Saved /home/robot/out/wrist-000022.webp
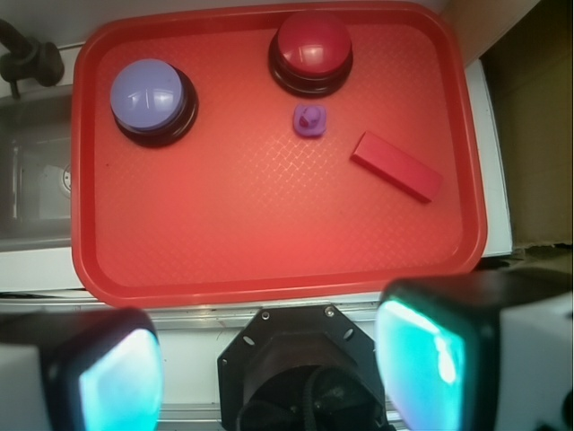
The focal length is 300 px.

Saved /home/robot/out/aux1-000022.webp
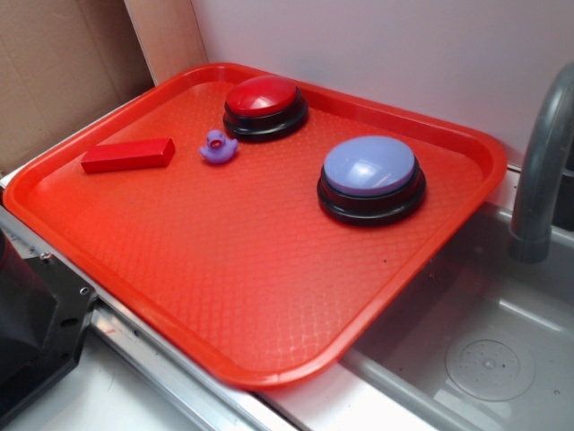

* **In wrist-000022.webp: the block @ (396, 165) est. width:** 34 mm
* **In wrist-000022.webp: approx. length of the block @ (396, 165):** 96 mm
